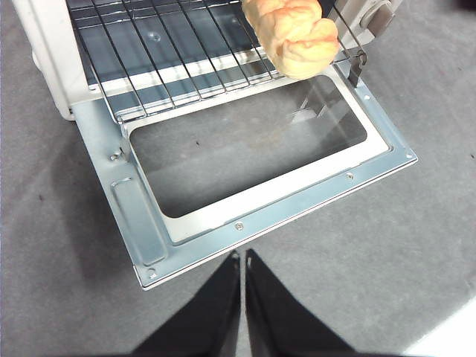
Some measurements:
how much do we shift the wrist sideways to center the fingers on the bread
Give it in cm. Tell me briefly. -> 4.4 cm right, approximately.
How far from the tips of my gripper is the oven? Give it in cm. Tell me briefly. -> About 22.3 cm.
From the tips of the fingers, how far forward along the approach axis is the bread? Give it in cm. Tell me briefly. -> 17.9 cm along the approach axis.
